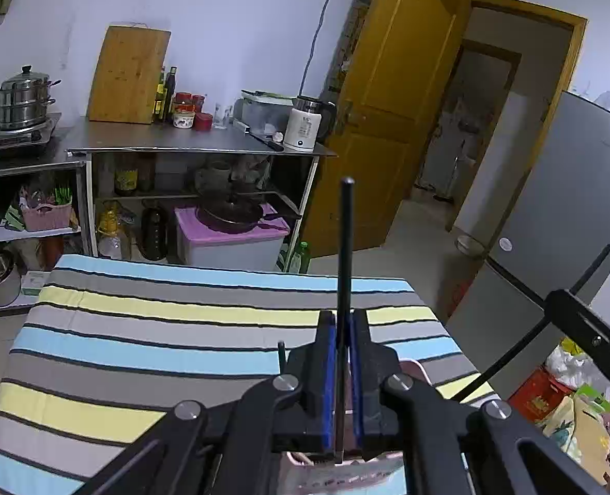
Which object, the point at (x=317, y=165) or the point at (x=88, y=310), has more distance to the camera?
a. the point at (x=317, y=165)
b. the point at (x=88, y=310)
a. the point at (x=317, y=165)
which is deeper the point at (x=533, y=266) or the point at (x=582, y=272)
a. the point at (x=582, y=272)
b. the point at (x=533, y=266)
b. the point at (x=533, y=266)
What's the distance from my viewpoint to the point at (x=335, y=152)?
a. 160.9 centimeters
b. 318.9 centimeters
a. 160.9 centimeters
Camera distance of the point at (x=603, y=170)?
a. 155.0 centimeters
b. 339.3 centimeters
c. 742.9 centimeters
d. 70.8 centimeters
d. 70.8 centimeters
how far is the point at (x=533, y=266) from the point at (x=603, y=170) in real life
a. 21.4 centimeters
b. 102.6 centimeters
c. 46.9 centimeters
c. 46.9 centimeters
